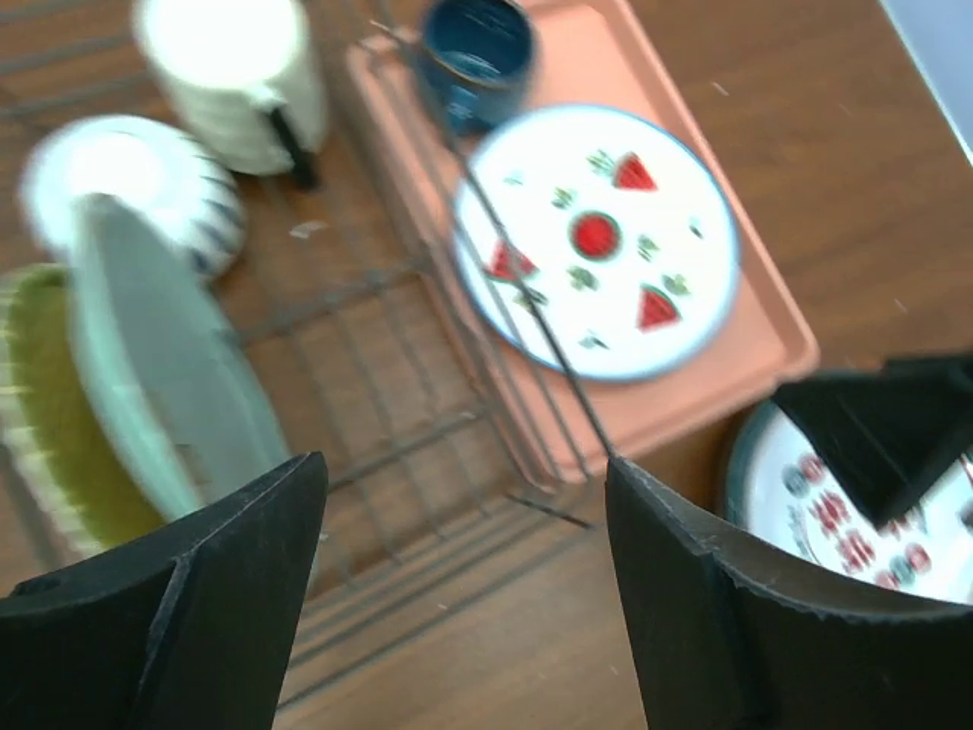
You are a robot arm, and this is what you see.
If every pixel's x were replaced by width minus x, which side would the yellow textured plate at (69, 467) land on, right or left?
right

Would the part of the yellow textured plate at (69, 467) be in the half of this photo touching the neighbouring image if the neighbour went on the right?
no

